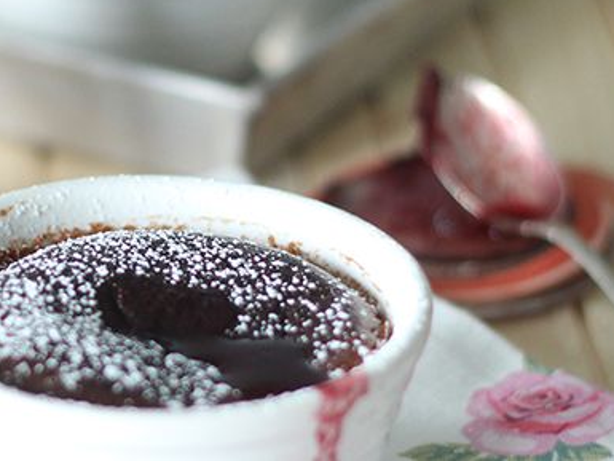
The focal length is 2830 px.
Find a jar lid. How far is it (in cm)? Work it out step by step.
Position in the image: (530, 265)
Opposite edges: (310, 195), (610, 240)
Apparent size = sqrt((610 - 310)^2 + (240 - 195)^2) = 303 px
Actual size ≈ 7.5 cm
Depth = focal length * actual size / apparent size = 2830 * 7.5 / 303 = 70.0 cm
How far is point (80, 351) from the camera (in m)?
0.553
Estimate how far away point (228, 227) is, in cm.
60.8
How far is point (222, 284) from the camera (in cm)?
57.8
